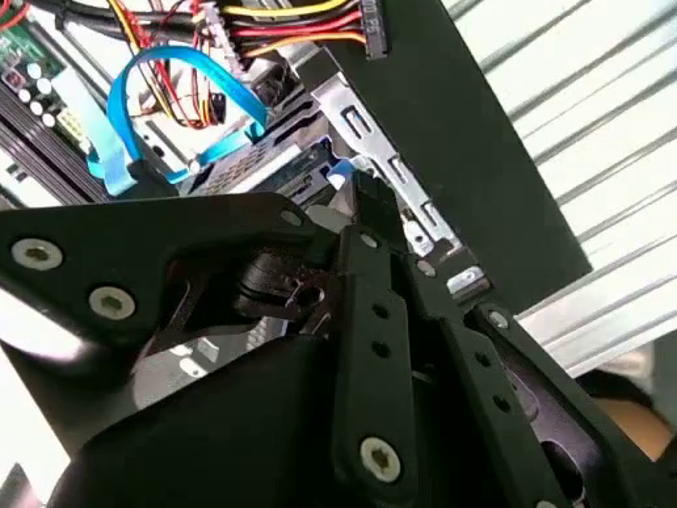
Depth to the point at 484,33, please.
The estimated depth of the point at 484,33 from the camera is 12.6 inches.
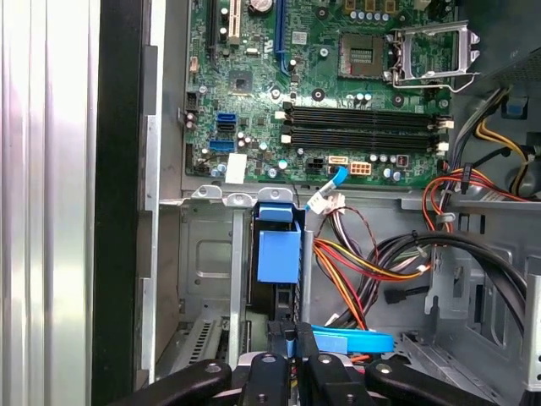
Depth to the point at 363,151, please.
The estimated depth of the point at 363,151 from the camera is 12.2 inches.
